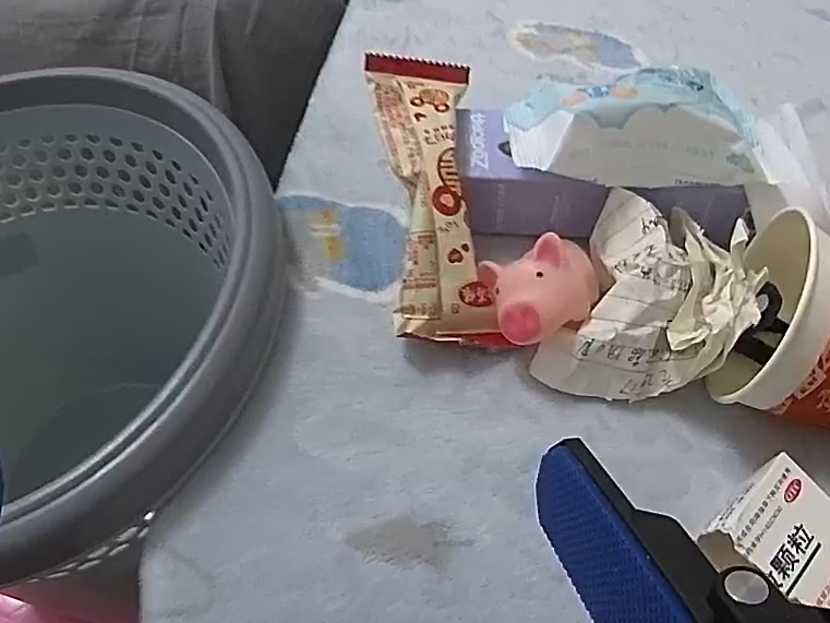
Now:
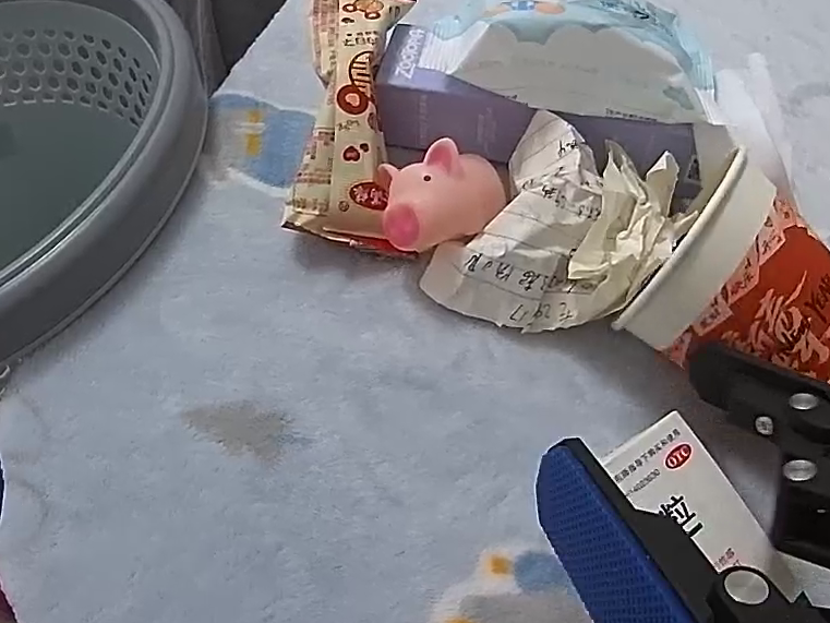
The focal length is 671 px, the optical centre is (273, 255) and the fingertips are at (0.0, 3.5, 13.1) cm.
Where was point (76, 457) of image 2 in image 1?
[252, 598]
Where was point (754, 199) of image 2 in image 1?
out of view
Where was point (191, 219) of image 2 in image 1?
[296, 334]
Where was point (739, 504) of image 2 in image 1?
out of view
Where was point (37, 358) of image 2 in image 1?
[176, 504]
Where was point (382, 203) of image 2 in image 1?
[489, 300]
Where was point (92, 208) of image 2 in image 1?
[211, 340]
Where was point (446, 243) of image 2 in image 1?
[558, 332]
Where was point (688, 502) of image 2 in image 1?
[808, 529]
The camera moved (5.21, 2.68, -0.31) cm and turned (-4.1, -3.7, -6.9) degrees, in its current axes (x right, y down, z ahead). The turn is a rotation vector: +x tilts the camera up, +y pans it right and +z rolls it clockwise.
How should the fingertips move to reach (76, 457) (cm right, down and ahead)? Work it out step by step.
Same point in image 1: (252, 598)
Lens distortion: large, but it has little effect on this depth
With the camera's turn undone = (252, 598) rotated by (4.1, 3.7, 6.9) degrees = (258, 537)
Shift in x = 258 - 76 = 182 px
Pixels from centre = 258 - 273 = -15 px
Depth = (focal length * move right - pixels from centre * move ahead) / shift = (671 * 5.21 - (-15) * (-0.31)) / 182 = (3495.91 - 4.65) / 182 = 3491.26 / 182 = 19.2 cm
Right of the camera: about -6.0 cm
Down from the camera: about 6.2 cm
From the fingertips = (right, down, depth) - fingertips = (-6.0, 6.2, 19.2) - (0.0, 3.5, 13.1) = (-6.0, 2.7, 6.1) cm
Is that point where the fingertips would close? no
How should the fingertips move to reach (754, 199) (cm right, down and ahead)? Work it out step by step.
Same point in image 1: out of view, so can't triangulate
Estimated depth: about 15.4 cm
Right of the camera: about 13.6 cm
Down from the camera: about -1.6 cm
From the fingertips = (right, down, depth) - fingertips = (13.6, -1.6, 15.4) - (0.0, 3.5, 13.1) = (13.6, -5.1, 2.3) cm
Is that point where the fingertips would close? no
